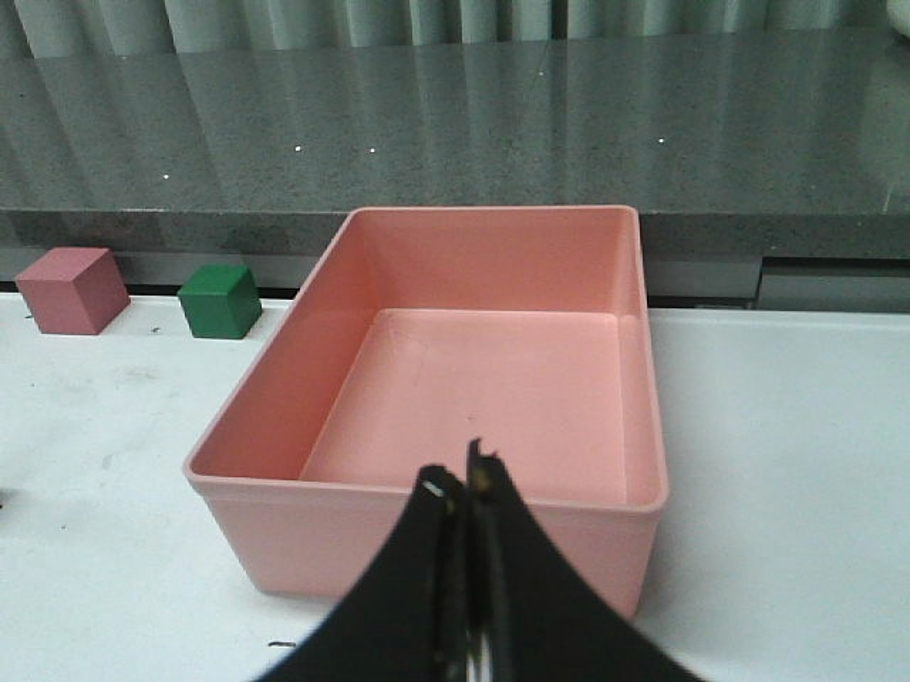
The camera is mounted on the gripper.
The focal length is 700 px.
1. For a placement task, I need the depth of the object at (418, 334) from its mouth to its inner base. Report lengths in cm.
9.9 centimetres
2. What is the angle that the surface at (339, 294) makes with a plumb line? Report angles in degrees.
3°
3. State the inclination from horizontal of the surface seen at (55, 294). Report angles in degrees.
90°
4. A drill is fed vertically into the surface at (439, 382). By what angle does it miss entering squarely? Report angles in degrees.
1°
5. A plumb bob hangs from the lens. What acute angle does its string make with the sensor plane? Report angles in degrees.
35°
